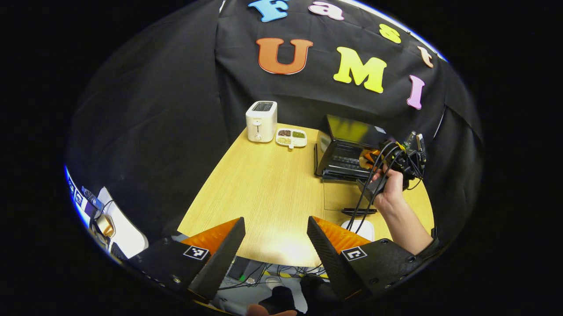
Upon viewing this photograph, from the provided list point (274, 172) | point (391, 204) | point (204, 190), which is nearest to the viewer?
point (391, 204)

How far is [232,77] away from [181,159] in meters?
0.62

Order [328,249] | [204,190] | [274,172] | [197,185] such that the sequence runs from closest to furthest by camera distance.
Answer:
[328,249] < [204,190] < [274,172] < [197,185]

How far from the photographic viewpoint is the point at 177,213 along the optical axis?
28.17 inches

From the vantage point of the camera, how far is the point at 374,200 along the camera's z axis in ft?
0.72

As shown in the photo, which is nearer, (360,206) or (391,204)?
(391,204)

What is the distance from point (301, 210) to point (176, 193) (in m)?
0.78

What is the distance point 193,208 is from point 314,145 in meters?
0.58

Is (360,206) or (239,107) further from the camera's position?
(239,107)

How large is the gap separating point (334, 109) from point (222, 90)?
0.70 meters

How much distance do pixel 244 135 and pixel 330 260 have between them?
2.240ft

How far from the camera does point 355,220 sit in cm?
37.2

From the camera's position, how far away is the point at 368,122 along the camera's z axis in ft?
2.59

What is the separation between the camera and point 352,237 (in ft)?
0.30

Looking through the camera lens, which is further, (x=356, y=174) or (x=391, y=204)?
(x=356, y=174)

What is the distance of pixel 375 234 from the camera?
0.33 metres

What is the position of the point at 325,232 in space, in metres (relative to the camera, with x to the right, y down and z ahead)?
(0.041, 0.074, 0.108)

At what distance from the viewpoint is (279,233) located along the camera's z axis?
344mm

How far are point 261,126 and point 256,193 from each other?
31.4 cm

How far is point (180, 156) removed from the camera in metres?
0.65

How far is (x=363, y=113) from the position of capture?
2.498 feet

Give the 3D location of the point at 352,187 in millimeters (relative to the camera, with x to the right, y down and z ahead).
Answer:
(279, 114, 488)

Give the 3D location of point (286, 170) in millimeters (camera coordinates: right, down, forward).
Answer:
(22, 41, 529)
